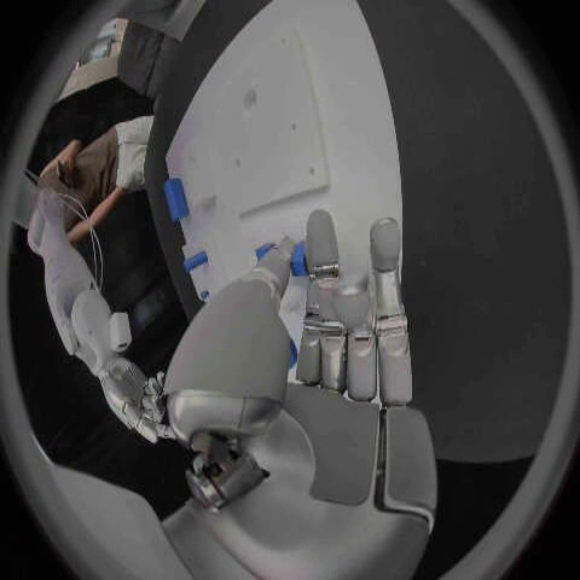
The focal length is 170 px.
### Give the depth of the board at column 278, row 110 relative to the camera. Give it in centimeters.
Somewhere near 10 cm.

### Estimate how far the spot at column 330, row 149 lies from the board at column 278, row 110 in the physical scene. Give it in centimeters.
Estimated: 5 cm.

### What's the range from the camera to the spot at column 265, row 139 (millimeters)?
The depth is 116 mm.

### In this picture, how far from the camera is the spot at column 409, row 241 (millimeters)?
About 99 mm from the camera.

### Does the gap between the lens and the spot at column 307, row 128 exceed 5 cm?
yes

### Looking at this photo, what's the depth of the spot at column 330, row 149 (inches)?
Estimated at 4 in.

